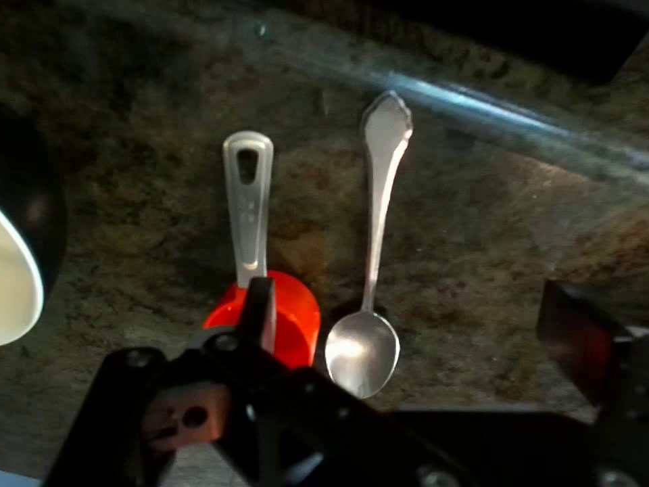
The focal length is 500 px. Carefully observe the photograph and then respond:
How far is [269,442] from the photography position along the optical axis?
0.314 feet

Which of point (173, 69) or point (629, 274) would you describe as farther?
point (629, 274)

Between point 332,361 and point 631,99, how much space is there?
270 mm

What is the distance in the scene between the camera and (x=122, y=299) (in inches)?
10.85

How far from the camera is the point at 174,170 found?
21.3 centimetres

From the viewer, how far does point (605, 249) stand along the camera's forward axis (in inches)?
8.54

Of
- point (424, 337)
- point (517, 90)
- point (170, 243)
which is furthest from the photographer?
point (517, 90)

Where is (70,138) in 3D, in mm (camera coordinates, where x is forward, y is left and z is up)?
(208, 108, 45)

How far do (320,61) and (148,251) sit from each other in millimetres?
131

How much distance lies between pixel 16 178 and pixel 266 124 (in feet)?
0.293

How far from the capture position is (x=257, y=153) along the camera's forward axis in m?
0.196

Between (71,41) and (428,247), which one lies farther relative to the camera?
(428,247)

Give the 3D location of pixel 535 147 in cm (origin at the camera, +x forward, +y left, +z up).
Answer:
(19.1, -8.0, 3.6)

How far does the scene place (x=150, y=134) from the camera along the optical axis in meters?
0.202

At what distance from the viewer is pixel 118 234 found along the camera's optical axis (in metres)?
0.242

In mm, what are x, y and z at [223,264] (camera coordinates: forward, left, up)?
(248, 51, -11)

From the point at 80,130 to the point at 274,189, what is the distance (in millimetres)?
84

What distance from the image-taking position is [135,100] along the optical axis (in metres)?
0.193

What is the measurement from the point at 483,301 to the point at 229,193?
134 millimetres

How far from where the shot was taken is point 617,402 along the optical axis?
90 mm

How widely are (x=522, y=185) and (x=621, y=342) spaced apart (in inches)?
3.54

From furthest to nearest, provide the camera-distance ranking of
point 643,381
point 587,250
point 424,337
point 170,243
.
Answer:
point 424,337
point 170,243
point 587,250
point 643,381

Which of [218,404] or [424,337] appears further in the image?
[424,337]
